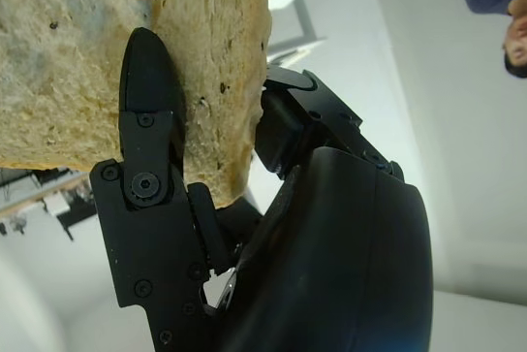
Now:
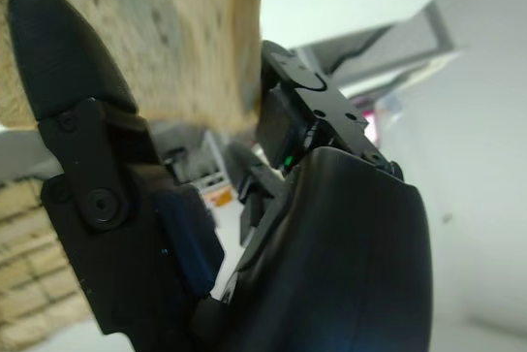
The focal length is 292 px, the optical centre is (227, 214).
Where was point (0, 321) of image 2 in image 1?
out of view
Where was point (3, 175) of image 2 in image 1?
out of view
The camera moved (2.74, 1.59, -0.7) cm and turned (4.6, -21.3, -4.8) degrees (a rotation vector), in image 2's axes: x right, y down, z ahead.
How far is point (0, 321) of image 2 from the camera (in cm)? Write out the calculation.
Match in image 1: out of view, so can't triangulate
Depth by eye: about 218.3 cm
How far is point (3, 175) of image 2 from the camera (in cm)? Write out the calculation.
Match in image 1: out of view, so can't triangulate
Depth by eye: about 199.7 cm
